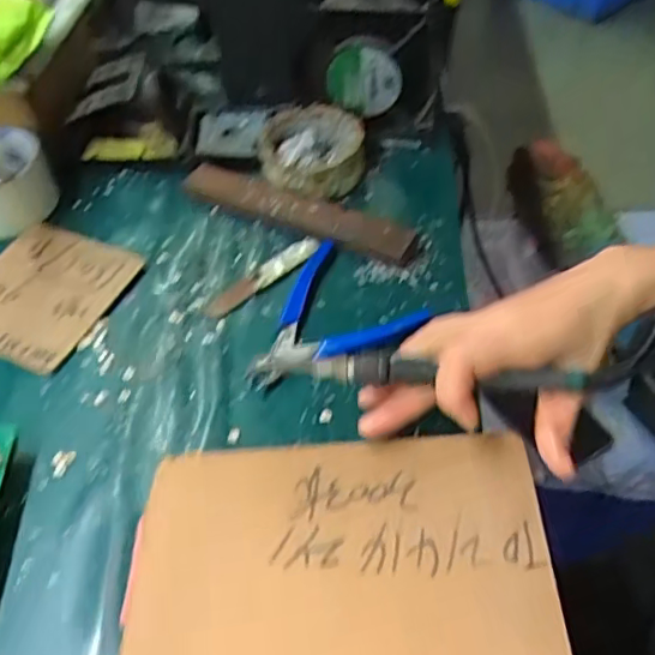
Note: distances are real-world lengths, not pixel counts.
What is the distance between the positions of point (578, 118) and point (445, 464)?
1.381 m

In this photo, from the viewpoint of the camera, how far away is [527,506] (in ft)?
1.218

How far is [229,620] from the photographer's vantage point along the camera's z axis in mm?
337

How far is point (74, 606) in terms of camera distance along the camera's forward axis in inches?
14.35

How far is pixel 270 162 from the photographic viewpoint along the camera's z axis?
0.562 m

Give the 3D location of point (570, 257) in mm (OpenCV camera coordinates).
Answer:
(351, -102, 1003)

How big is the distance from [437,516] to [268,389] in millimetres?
138

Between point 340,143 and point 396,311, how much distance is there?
169mm

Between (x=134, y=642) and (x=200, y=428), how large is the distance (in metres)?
0.139

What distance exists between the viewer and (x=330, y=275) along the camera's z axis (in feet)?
1.656

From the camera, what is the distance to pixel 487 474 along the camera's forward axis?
0.387 meters

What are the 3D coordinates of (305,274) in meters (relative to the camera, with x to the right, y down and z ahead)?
(-0.016, -0.039, 0.505)

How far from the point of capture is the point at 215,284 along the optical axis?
0.522m

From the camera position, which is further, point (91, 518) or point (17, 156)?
point (17, 156)

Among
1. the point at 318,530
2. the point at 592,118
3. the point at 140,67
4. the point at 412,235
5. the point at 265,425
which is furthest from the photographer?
the point at 592,118

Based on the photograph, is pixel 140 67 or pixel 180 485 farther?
pixel 140 67

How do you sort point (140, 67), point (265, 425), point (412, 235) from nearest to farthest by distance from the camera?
point (265, 425) → point (412, 235) → point (140, 67)

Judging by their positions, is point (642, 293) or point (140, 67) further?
point (140, 67)

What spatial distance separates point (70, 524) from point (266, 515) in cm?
11.8

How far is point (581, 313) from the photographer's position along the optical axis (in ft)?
1.238

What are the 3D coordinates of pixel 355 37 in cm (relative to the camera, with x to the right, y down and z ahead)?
(2.2, -22.3, 53.4)

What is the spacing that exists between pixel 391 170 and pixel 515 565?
348 millimetres

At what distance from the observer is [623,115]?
1620mm
